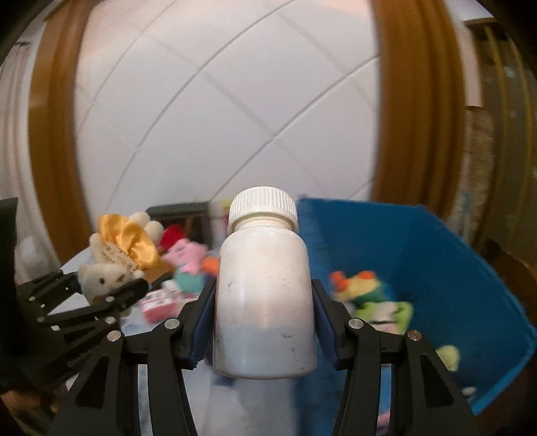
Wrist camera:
Question: gripper aperture needed for the white plastic bottle seen at [263, 302]?
Answer: 4.7 centimeters

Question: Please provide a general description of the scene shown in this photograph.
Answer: A black gripper is positioned in front of a white surface, with a blue container open on the right side. Several colorful, blurry objects are visible in the background and inside the container. Part of another black mechanical device appears at the left, and tall brown and white panels stand behind everything.

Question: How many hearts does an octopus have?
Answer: Three hearts

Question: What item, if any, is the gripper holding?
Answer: A white capped bottle

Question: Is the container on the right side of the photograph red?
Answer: No, the container on the right is not red.

